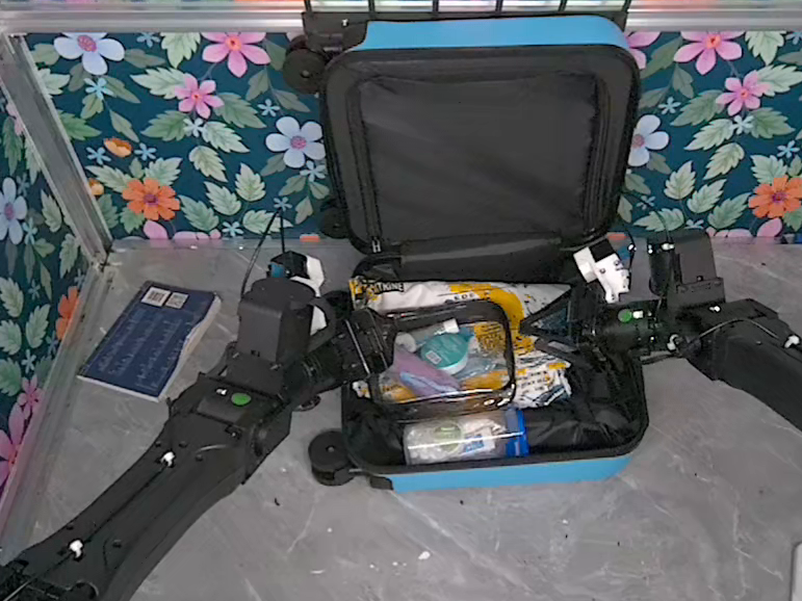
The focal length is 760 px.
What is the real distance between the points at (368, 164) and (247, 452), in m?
0.474
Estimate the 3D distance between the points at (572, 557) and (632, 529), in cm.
8.7
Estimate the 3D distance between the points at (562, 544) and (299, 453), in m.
0.348
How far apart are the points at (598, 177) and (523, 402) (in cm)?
30.8
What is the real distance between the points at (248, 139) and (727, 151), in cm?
70.6
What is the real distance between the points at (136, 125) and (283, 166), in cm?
21.2
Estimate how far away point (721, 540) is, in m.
0.915
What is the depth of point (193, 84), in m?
1.036
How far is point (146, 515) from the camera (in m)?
0.503
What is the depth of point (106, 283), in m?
1.197
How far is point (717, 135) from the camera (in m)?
1.113
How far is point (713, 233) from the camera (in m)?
1.253
